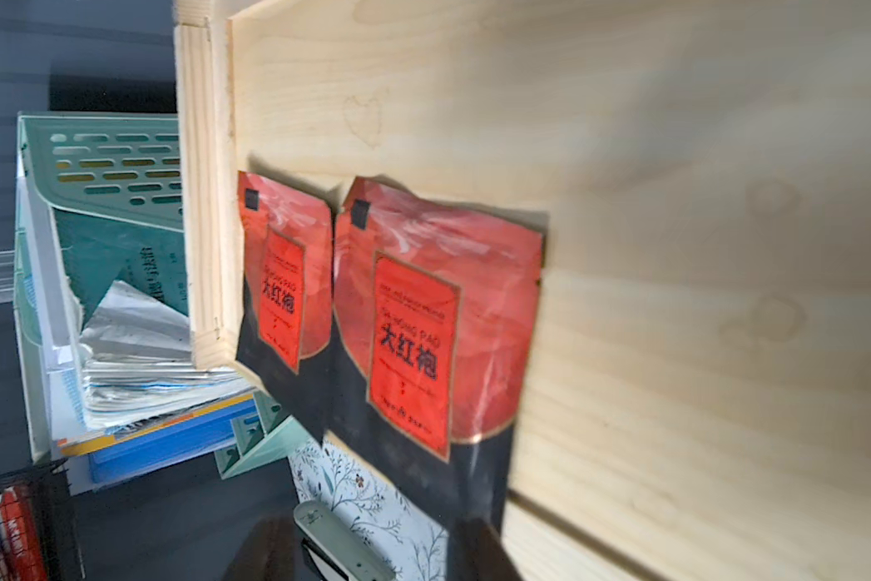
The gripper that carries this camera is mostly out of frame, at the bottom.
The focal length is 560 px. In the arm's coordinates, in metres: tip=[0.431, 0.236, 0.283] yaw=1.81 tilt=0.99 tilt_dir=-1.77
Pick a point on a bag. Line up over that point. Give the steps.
Bag: at (435, 270)
Where the gripper would land: (585, 448)
Error right in the picture ≈ -0.044 m
Error up in the picture ≈ 0.033 m
Picture right, in the arm's axes = (cos(yaw), sin(yaw)) = (cos(1.81), sin(1.81)) = (-0.237, 0.972)
Picture up, in the arm's axes = (-sin(yaw), cos(yaw)) = (-0.972, -0.237)
Move = error right × picture right + error up × picture up = -0.044 × (-0.237, 0.972) + 0.033 × (-0.972, -0.237) = (-0.022, -0.051) m
New position = tip + move = (0.431, 0.236) + (-0.022, -0.051) = (0.409, 0.185) m
Length of the move = √((-0.022)² + (-0.051)²) = 0.056 m
Lined up to begin with (within 0.02 m)? 0.056 ≥ 0.02, so no
